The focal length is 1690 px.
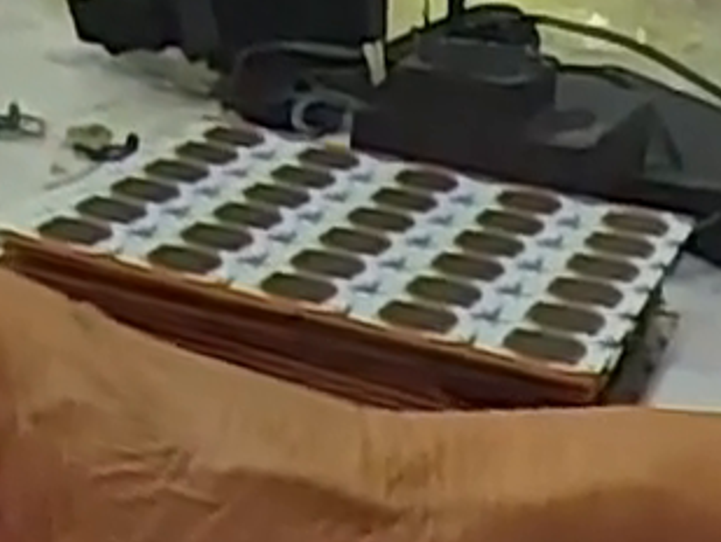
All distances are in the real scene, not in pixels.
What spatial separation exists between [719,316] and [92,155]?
213 millimetres

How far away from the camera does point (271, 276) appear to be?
1.316 ft

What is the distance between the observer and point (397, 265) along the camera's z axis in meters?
0.417

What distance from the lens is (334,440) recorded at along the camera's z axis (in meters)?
0.249

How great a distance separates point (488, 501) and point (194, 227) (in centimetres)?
19.2

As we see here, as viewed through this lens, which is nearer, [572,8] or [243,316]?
[243,316]

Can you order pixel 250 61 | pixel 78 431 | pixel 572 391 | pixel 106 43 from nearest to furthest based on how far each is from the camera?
pixel 78 431 < pixel 572 391 < pixel 250 61 < pixel 106 43

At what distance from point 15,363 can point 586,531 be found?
0.288 feet

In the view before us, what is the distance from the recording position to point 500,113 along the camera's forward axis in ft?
1.602

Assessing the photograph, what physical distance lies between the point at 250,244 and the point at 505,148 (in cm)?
10.1

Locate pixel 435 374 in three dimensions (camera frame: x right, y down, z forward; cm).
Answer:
(1.7, 2.4, 38.3)

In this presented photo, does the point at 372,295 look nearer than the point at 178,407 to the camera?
No

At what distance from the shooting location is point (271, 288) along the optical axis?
15.62 inches

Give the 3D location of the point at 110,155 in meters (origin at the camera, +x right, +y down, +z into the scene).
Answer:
(-0.084, -0.039, 0.566)

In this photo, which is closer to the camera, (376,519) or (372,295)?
(376,519)

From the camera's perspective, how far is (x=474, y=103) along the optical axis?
49.0 centimetres

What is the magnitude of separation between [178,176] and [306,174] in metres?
0.036

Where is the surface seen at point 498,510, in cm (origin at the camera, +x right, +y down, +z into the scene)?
(2.0, 3.5, 24.7)

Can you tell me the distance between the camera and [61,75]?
0.649 meters

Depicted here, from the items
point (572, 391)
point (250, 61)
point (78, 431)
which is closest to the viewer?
point (78, 431)

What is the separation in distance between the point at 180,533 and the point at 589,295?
7.70 inches

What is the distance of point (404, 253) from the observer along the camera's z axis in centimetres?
42.3

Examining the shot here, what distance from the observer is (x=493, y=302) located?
15.72 inches
